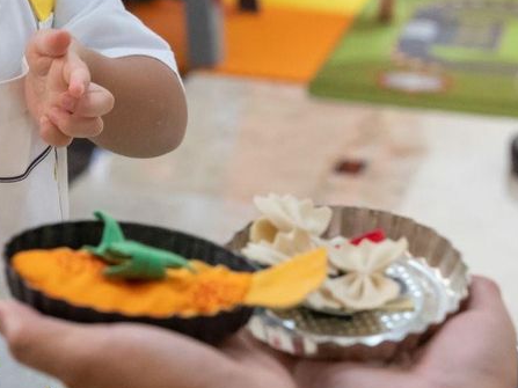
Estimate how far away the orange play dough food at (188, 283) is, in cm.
87.6
